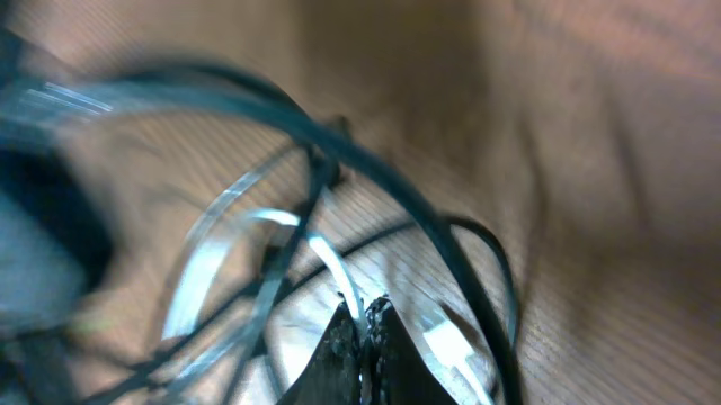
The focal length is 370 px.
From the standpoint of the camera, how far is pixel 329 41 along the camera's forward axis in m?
0.221

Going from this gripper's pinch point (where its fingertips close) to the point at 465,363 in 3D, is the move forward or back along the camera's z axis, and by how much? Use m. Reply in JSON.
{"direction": "forward", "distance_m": 0.066}

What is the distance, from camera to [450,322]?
16.6cm

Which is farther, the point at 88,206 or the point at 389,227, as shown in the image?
the point at 389,227

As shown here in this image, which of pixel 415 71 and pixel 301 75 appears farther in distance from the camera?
pixel 301 75

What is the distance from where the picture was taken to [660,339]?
132 millimetres

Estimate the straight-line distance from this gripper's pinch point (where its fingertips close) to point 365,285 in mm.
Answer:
93

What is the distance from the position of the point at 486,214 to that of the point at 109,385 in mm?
292

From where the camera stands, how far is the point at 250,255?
0.734 feet

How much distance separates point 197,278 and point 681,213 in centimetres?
25.5

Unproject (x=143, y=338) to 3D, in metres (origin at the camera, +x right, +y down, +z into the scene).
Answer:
(-0.151, 0.097, 0.256)

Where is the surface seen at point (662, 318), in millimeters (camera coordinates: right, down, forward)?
(112, 44, 133)

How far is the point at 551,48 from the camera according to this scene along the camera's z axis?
0.539 ft

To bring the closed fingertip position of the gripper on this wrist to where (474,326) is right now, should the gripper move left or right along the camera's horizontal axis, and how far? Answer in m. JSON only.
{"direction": "right", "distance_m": 0.052}

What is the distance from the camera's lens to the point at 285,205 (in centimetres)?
21.7

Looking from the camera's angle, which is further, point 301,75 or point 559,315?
point 301,75

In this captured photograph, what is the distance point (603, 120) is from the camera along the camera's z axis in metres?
0.151

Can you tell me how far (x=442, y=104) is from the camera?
0.601ft

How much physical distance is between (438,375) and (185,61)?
0.279 meters

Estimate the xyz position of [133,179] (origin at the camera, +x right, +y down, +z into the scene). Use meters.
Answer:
(-0.178, -0.017, 0.289)

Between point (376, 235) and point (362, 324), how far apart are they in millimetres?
110

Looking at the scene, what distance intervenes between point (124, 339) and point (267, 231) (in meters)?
0.150

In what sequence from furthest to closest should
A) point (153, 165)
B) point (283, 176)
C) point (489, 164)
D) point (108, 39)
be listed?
point (108, 39), point (153, 165), point (283, 176), point (489, 164)

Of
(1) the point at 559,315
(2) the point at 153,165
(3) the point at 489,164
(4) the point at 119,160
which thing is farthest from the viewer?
(4) the point at 119,160

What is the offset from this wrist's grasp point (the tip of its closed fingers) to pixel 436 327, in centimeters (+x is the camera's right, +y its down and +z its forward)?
(3.7, 2.4, 7.4)

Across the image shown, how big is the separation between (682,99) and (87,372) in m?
0.401

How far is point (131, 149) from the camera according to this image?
0.972ft
